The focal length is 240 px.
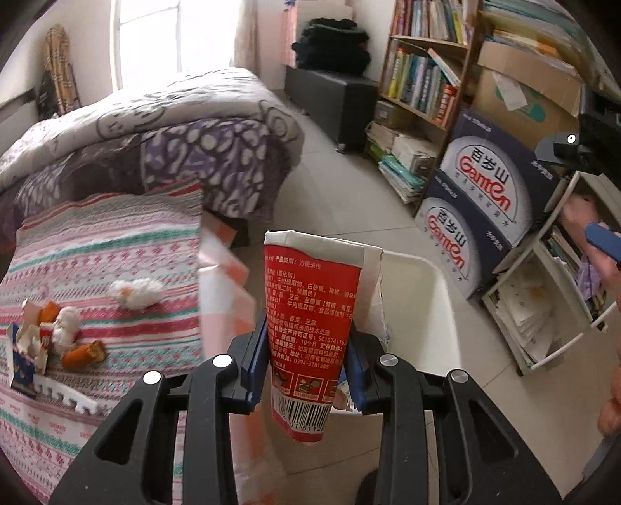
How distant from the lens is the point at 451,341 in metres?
0.26

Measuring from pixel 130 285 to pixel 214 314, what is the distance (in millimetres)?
111

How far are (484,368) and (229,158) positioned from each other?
81.6cm

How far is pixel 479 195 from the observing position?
53.0cm

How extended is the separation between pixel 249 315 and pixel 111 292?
0.19 m

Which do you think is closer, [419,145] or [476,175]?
[476,175]

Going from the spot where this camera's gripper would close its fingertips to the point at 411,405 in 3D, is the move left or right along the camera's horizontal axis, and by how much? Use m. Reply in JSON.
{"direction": "right", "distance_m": 0.030}

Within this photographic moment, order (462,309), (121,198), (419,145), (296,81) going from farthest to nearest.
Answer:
(296,81)
(419,145)
(462,309)
(121,198)

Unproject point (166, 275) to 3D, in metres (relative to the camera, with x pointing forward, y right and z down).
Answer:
(0.278, -0.184, 0.023)

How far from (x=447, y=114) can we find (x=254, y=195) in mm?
649

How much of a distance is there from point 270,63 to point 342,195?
1.88 meters

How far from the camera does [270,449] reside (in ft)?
1.14

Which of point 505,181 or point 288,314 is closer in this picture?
point 288,314

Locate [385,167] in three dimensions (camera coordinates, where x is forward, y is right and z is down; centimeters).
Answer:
(88.2, 32.1, -36.4)

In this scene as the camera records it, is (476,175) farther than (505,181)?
Yes

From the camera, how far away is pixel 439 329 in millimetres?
290

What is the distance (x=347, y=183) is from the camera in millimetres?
964

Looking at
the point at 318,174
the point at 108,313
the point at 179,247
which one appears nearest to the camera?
the point at 108,313

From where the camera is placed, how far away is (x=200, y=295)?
26.5 centimetres

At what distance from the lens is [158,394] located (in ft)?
0.18

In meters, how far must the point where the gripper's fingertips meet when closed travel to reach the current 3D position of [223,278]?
0.19

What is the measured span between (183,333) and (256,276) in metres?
0.39

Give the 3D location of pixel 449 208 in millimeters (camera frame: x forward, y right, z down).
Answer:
(643, 450, -154)

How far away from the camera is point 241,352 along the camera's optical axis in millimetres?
84

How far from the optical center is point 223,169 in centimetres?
42.2

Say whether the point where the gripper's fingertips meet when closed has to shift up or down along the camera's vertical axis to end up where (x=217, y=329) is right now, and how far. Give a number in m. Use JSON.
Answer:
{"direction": "down", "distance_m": 0.045}

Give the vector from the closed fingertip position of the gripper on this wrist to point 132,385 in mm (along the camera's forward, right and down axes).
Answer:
(48, -186, 103)
